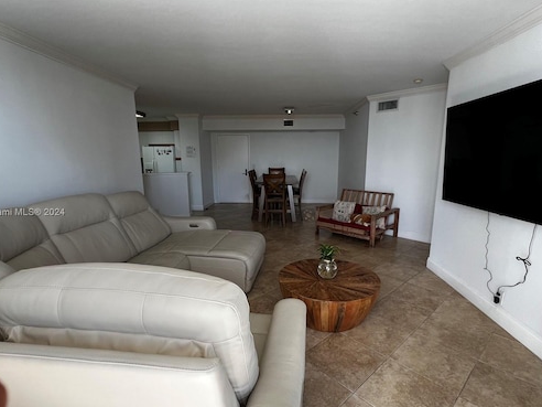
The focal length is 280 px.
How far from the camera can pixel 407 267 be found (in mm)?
3125

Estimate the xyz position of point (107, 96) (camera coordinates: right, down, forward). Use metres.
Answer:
(-1.84, -1.20, 3.19)

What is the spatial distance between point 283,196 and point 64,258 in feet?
12.1

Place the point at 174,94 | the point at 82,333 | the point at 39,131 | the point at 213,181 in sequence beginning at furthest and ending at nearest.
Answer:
the point at 213,181 > the point at 174,94 > the point at 39,131 > the point at 82,333

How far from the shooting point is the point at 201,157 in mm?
6446

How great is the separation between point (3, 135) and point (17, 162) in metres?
0.21

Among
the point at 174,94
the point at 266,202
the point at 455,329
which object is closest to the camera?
the point at 455,329

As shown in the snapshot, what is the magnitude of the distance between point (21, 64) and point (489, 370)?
3.90 m

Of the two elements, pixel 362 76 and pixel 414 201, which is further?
pixel 414 201

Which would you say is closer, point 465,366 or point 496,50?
point 465,366

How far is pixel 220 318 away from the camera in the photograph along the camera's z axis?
70 centimetres

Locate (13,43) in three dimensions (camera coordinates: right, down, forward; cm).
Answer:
(-192, -119, 215)

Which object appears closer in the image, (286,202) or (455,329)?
(455,329)

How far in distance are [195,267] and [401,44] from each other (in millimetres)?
2573

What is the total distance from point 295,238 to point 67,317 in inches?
144

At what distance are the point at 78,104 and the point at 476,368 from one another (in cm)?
388

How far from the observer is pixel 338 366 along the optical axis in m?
1.63

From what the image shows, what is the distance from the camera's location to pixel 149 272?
0.80 m

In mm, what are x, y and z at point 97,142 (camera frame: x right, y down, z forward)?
(-1859, -646, 3028)

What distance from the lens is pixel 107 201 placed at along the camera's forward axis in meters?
2.60

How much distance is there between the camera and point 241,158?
7.52 meters

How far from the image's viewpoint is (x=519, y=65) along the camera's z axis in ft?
6.33

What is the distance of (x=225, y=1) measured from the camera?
5.56 feet
